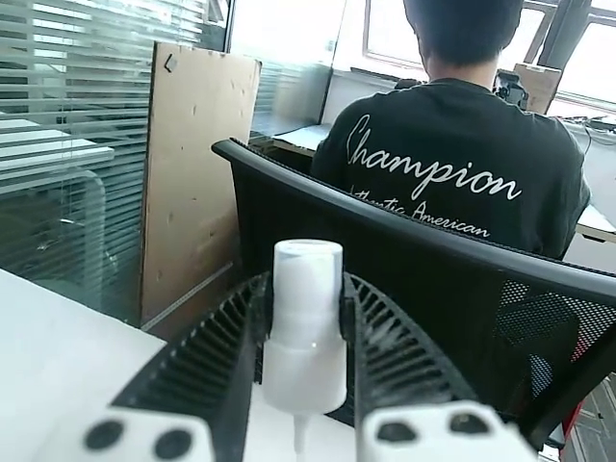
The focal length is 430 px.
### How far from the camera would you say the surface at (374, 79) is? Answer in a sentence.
From where the picture was taken, the surface at (374, 79) is about 2.080 m away.

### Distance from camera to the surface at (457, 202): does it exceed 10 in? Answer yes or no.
yes

